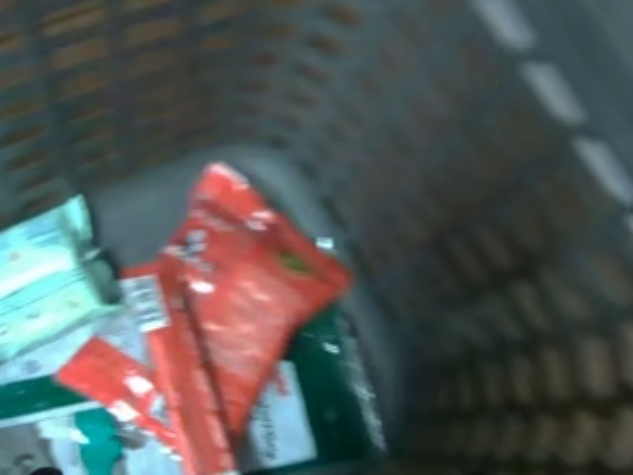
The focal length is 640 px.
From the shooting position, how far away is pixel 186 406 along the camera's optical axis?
1.090 ft

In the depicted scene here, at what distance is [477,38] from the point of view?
0.905 ft

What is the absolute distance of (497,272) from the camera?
31.6cm

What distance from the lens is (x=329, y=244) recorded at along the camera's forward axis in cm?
42.6

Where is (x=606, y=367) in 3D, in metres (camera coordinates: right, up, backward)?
(0.116, -0.053, -0.268)

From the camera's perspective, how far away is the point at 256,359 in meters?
0.360

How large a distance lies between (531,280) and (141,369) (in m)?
0.207

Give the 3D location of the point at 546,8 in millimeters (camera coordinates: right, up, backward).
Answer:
(83, 83, -248)

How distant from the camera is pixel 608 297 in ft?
0.871

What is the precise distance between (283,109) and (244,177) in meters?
0.056

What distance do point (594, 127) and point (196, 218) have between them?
227 millimetres

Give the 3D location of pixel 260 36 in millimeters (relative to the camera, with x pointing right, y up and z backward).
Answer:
(-31, 106, -347)

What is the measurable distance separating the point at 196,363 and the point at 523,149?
196 mm

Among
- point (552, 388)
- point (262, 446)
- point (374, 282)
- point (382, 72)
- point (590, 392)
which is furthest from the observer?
point (374, 282)

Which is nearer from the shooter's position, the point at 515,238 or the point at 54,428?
the point at 515,238

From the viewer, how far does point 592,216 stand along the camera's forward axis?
260 millimetres

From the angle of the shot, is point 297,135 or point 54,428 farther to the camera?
point 297,135

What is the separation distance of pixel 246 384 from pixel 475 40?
20.9 cm

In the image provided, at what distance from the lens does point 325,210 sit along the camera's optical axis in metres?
0.430

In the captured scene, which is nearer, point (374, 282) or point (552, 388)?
point (552, 388)

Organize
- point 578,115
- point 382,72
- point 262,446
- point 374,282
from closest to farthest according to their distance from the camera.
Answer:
point 578,115 → point 382,72 → point 262,446 → point 374,282

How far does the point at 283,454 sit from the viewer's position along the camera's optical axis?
0.376 m

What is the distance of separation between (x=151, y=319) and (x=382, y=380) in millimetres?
153
